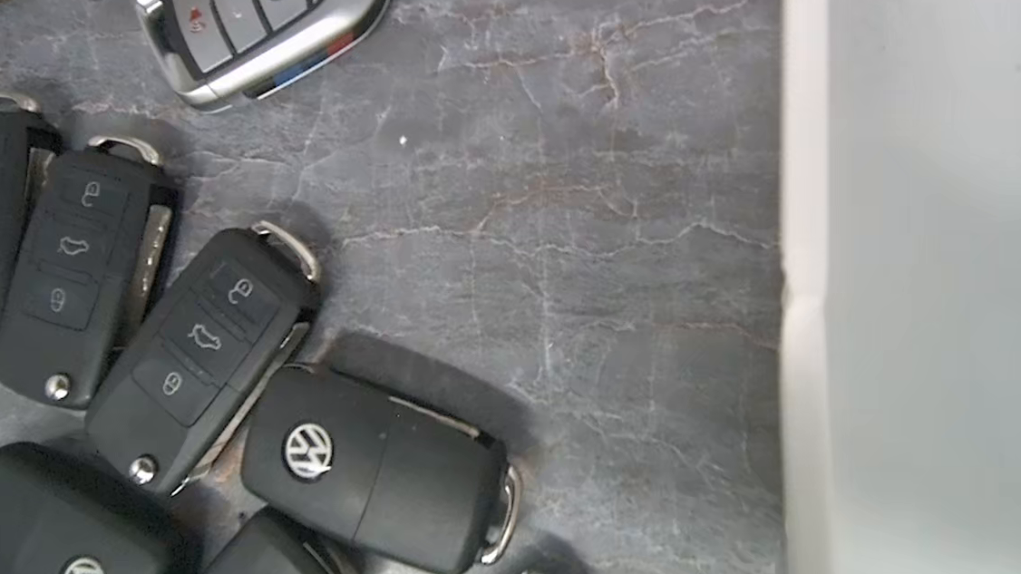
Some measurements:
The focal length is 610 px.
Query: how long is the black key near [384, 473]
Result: 6.9 cm
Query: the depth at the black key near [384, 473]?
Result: 14.4 cm
